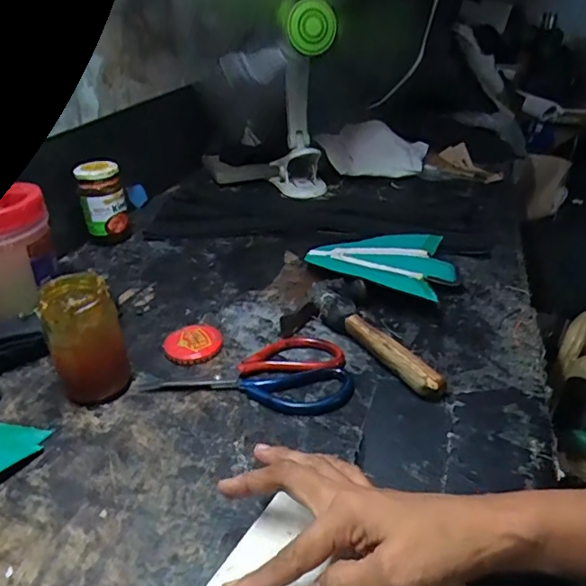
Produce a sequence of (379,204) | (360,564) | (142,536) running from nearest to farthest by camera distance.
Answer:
(360,564) < (142,536) < (379,204)

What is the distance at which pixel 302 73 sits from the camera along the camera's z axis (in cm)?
83.7

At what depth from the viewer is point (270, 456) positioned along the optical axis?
34.6cm

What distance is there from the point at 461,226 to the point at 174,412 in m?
0.517

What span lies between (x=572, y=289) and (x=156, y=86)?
104.5 centimetres

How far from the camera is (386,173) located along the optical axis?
0.944m

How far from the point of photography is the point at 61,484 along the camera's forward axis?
1.271 ft

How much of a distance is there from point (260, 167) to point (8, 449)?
68.7cm

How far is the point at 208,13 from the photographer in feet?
3.186

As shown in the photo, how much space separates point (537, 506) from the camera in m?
0.277

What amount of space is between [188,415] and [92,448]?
0.082 meters

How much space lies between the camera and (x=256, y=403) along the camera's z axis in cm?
45.7

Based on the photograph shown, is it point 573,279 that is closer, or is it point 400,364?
point 400,364

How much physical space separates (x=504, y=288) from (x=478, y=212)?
0.782ft

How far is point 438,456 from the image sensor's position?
0.404 meters

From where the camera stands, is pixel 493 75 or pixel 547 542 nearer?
pixel 547 542

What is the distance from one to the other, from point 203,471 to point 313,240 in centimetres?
42.5

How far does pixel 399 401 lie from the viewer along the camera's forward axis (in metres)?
0.453

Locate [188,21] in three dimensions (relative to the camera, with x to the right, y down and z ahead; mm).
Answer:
(-196, -508, 942)

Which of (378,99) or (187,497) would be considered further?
(378,99)

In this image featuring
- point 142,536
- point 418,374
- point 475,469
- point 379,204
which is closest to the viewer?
point 142,536

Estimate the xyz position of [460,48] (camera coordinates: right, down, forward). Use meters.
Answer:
(0.381, -0.556, 1.146)

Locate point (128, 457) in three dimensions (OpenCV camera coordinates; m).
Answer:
(-0.133, 0.133, 0.408)
